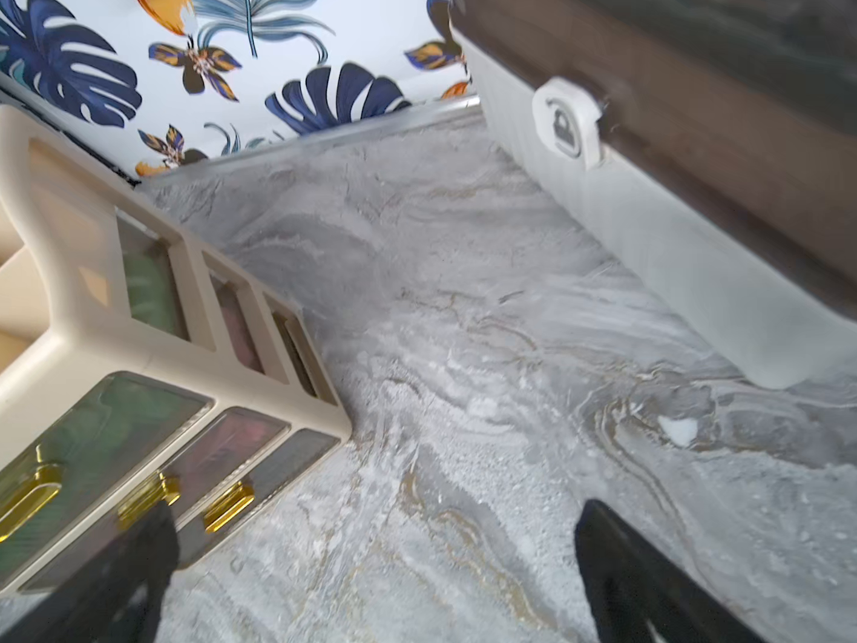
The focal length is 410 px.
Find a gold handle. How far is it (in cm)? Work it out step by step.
Location: (235, 500)
Opposite edges: (204, 526), (251, 485)
Size in the image = sqrt((251 - 204)**2 + (526 - 485)**2) = 62 px
Physical size ~ 4.8 cm
Distance from the camera = focal length * physical size / size in the image = 410 * 4.8 / 62 = 31.7 cm
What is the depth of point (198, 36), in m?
0.519
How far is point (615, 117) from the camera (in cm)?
20.8
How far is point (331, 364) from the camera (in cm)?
40.8
